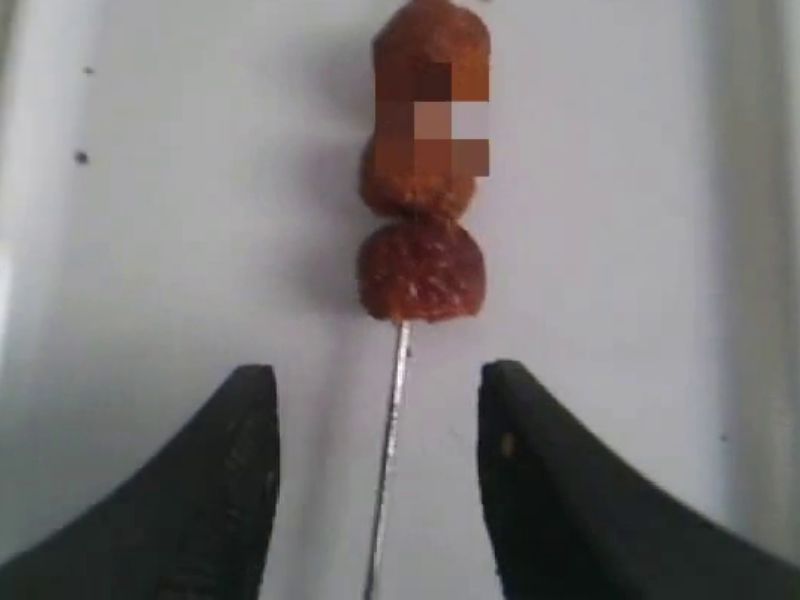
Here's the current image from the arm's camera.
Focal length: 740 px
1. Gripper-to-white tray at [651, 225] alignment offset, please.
right by 2.3 in, up by 0.6 in
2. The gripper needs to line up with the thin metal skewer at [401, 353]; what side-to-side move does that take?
right by 0.2 in
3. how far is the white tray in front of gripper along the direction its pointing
1.8 in
